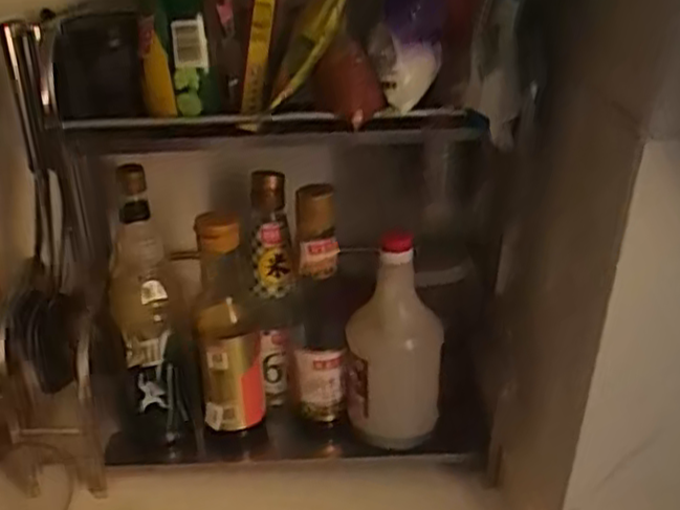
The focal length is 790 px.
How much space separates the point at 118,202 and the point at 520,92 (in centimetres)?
37.6

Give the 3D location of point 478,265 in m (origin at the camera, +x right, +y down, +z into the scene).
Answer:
(0.129, 0.011, 0.762)

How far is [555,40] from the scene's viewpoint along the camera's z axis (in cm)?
61.7

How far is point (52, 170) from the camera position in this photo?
2.283 ft

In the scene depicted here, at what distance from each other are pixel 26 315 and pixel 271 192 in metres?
0.300

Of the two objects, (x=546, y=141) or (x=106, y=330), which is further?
(x=106, y=330)

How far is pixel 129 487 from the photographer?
75.6cm

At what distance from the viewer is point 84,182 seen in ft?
2.362

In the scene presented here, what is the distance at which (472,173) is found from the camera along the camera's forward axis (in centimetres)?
70.2

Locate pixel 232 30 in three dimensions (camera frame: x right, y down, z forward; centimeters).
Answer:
(-8.7, -17.8, 64.6)

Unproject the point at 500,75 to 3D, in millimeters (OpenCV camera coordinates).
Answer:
(119, -133, 622)

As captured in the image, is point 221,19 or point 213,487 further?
point 213,487

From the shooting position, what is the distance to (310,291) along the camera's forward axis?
84.5 centimetres

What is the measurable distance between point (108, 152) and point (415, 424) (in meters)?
0.378

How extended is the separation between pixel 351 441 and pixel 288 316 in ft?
0.483

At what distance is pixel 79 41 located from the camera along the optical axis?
0.620 m

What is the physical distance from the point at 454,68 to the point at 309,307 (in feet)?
1.021

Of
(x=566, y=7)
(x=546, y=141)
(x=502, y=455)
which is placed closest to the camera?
(x=566, y=7)

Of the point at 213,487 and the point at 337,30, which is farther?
the point at 213,487

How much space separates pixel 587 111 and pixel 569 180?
0.213 ft

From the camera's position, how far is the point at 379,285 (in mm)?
715

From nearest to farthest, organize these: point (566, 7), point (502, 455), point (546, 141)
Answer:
1. point (566, 7)
2. point (546, 141)
3. point (502, 455)

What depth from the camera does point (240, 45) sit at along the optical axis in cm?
66.4
